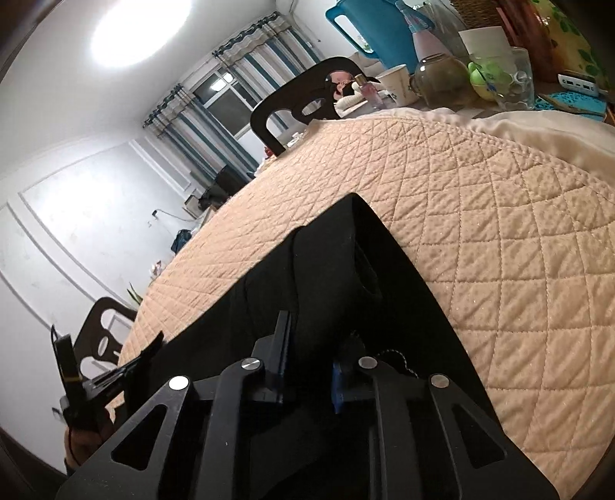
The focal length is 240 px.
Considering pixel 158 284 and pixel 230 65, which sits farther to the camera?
pixel 230 65

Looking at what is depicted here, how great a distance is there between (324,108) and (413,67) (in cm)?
35.8

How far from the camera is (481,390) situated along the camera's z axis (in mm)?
70

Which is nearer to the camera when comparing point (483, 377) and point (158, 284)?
point (483, 377)

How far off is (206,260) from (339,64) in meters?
0.689

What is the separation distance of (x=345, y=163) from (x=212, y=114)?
438.4cm

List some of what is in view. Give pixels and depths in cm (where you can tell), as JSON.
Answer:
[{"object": "pants", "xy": [346, 277]}, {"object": "blue jug", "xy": [368, 31]}, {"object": "glass jar", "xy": [441, 80]}, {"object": "paper cup", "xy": [398, 83], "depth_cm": 33.6}, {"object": "cover", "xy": [499, 239], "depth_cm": 10.7}]

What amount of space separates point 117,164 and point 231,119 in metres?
2.206

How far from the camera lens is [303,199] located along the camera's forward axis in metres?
0.341

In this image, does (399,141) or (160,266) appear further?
(160,266)

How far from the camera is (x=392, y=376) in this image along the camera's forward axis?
0.216 ft

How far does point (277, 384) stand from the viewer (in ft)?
0.227

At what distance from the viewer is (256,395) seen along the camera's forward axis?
6.4 cm

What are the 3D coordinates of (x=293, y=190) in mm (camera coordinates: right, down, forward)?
(-19, -113, 388)

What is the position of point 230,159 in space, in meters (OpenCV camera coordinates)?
(-1.380, -1.818, 3.956)

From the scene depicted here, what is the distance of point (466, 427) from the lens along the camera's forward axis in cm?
4.3

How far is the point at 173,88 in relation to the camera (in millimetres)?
2960

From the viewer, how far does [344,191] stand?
0.272 meters
